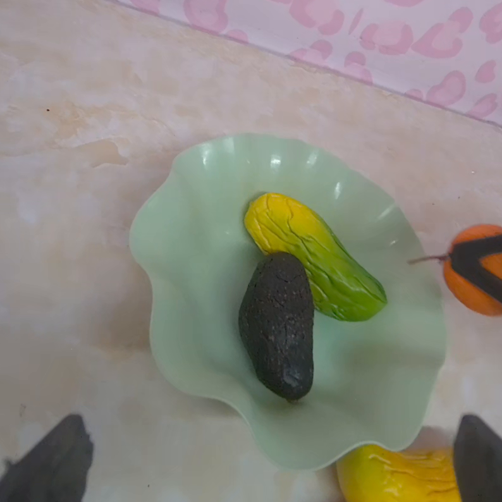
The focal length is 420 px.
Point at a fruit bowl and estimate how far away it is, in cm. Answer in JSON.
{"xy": [378, 359], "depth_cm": 29.9}
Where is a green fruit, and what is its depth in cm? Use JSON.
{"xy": [285, 227], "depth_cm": 32.1}
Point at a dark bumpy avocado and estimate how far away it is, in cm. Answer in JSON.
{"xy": [277, 303], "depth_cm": 27.4}
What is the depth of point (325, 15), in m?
0.56
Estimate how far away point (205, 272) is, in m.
0.32
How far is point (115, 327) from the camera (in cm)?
27.9
